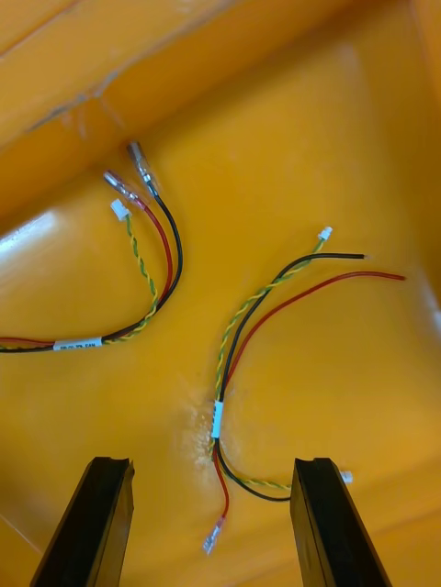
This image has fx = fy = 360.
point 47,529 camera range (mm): 222
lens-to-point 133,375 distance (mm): 184
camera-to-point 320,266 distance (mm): 166
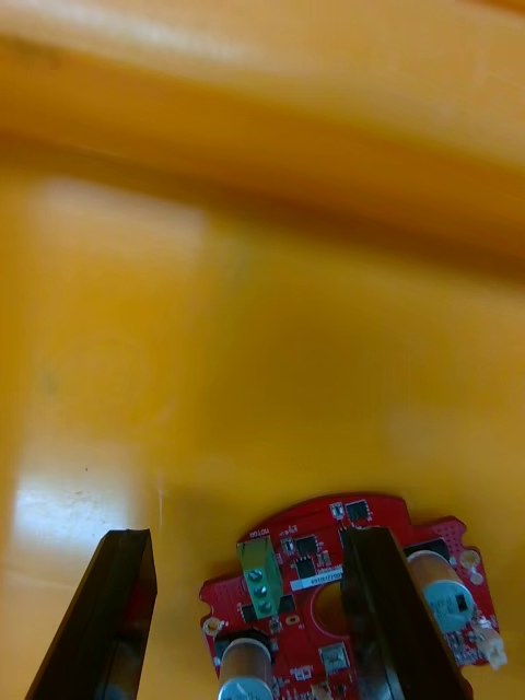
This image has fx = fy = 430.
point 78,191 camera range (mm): 110
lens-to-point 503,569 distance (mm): 143
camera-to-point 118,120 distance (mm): 106
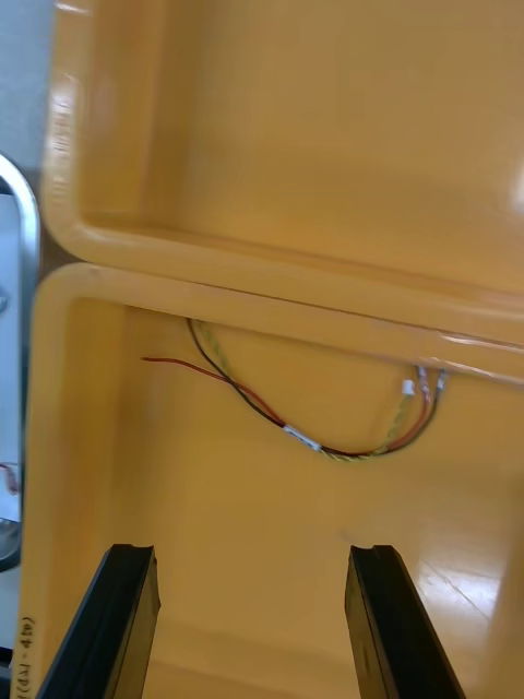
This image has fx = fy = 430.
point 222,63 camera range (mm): 220
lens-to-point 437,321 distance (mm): 177
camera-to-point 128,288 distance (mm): 185
